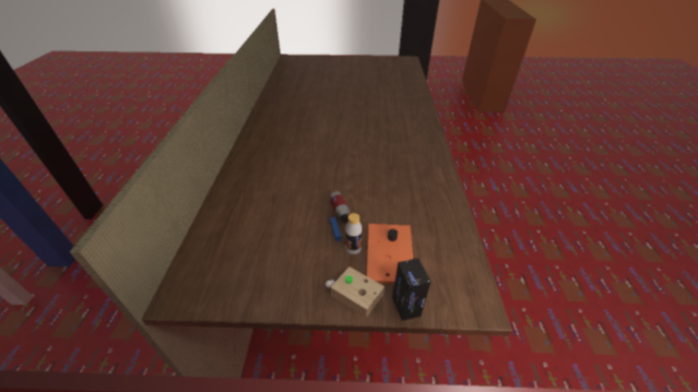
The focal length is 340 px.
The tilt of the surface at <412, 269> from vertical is 90 degrees.
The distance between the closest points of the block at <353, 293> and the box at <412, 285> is 0.023 meters.
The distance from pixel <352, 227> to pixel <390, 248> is 0.144 meters.
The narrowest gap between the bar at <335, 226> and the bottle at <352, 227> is 0.025 meters.
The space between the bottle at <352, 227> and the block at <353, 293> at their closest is 0.077 meters.
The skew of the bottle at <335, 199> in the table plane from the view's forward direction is 18 degrees.
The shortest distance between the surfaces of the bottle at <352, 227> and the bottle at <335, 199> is 0.080 meters.
